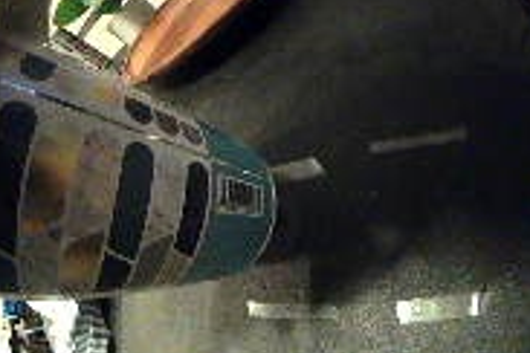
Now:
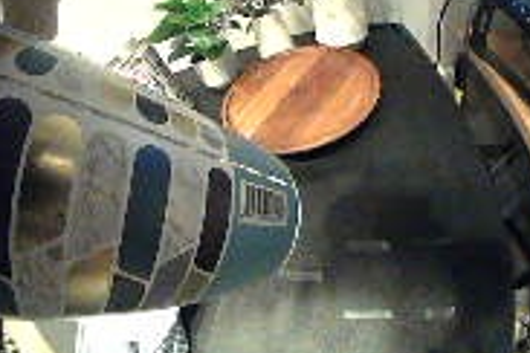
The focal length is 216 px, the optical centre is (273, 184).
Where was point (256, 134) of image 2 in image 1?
[145, 67]
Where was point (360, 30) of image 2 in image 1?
out of view
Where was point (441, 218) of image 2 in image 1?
[427, 99]
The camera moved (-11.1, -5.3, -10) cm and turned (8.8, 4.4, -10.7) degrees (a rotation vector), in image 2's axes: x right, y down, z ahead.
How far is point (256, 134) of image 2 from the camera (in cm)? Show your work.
Same point in image 1: (145, 67)
Lens distortion: too large to triangulate
Depth by eye ≈ 31.4 cm
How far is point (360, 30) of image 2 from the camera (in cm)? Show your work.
Same point in image 1: out of view, so can't triangulate
Depth by eye ≈ 33.3 cm
